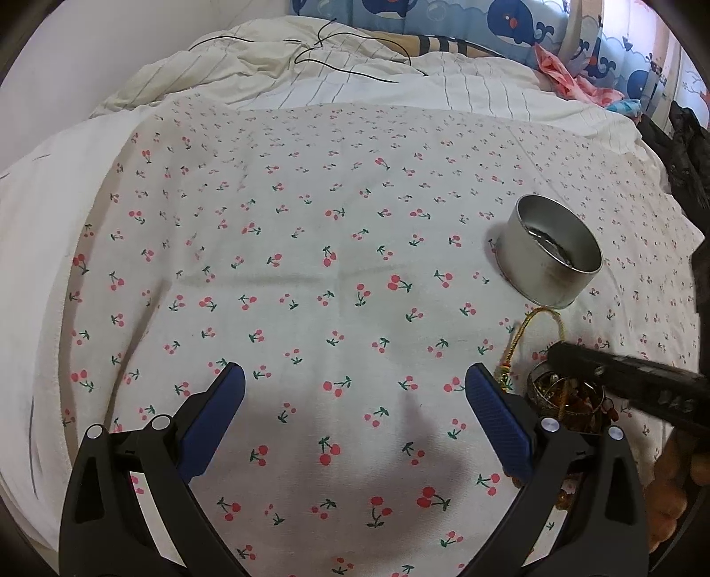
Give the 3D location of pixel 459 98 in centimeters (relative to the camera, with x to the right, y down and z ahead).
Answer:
(23.5, -42.4, 46.4)

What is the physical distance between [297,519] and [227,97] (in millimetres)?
694

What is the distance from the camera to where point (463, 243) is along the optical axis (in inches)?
8.83

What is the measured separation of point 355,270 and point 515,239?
133mm

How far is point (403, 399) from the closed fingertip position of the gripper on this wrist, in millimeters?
51

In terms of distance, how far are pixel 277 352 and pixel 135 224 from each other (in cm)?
17.5

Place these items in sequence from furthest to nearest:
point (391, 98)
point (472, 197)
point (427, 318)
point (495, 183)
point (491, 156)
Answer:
point (391, 98) → point (491, 156) → point (495, 183) → point (472, 197) → point (427, 318)

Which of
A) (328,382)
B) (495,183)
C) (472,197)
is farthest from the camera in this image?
(495,183)

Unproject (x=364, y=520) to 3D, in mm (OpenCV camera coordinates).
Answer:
(6, 118, 103)

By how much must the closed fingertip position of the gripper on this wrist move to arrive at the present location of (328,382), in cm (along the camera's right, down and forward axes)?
(-1.5, 2.4, 3.4)

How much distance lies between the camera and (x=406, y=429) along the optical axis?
0.465ft

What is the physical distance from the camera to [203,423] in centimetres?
7.2

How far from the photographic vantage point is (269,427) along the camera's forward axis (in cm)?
14.4

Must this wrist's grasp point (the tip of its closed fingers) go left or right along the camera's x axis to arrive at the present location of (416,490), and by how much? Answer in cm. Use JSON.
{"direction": "right", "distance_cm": 3.4}

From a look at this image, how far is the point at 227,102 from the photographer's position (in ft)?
1.46

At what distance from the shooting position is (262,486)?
0.388 ft

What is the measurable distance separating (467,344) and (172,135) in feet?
1.26

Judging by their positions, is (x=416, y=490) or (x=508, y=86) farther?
(x=508, y=86)

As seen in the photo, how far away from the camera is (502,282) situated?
8.03 inches

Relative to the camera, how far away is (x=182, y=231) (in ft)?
0.79

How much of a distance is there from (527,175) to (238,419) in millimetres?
425

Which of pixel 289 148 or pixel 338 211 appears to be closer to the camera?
pixel 338 211

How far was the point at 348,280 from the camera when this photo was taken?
20.8cm

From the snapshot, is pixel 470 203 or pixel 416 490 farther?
pixel 470 203

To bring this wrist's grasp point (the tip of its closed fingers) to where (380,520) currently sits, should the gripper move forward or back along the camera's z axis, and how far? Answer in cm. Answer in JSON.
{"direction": "back", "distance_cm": 2.8}

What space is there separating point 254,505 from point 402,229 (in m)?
0.23

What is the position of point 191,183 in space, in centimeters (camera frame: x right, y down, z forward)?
(-19.7, -12.9, 27.3)
